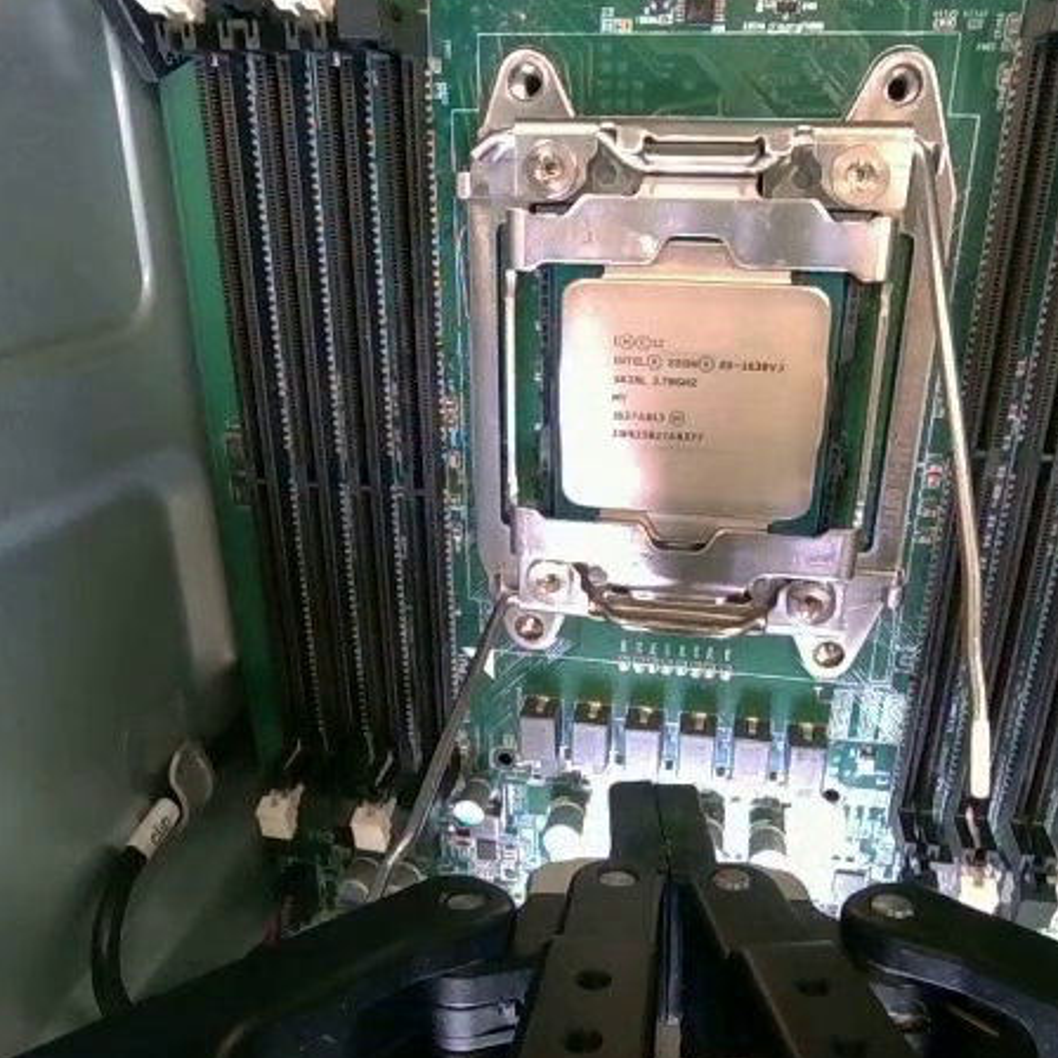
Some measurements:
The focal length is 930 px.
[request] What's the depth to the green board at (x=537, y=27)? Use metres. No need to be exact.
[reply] around 0.14 metres
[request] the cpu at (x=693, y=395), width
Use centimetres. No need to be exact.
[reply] around 4 centimetres
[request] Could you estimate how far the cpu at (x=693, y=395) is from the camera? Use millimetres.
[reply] around 152 millimetres
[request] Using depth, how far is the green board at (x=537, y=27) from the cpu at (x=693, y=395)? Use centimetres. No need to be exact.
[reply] around 6 centimetres
